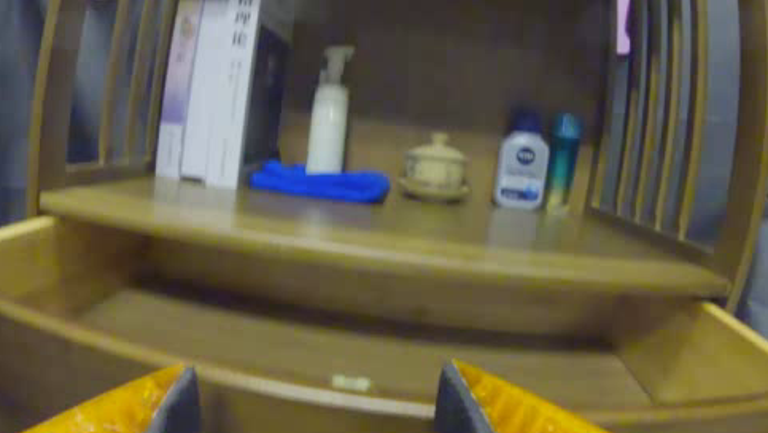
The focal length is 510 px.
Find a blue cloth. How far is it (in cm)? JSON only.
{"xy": [280, 177], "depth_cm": 53.1}
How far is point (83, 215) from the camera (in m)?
0.340
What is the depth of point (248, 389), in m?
0.144
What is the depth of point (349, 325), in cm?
43.5
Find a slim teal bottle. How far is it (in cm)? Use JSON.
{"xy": [563, 121], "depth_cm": 60.0}
